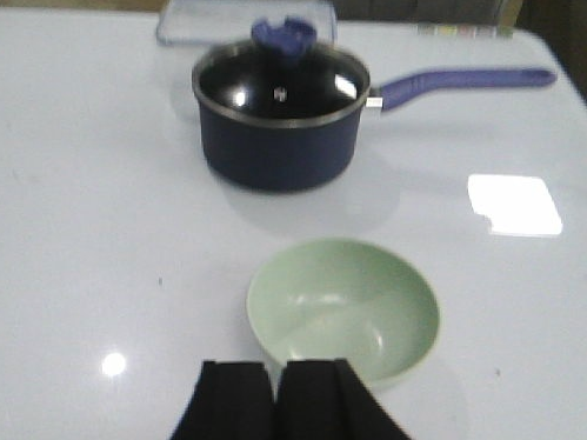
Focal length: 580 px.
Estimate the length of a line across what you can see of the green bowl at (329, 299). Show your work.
Real size ≈ 13.5 cm
Edge pixels: (249, 286), (437, 331)
Size in the image = √((437 - 249)² + (331 - 286)²) = 193 px
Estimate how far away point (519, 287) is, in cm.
49.6
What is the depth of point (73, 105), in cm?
67.1
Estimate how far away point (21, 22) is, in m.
0.813
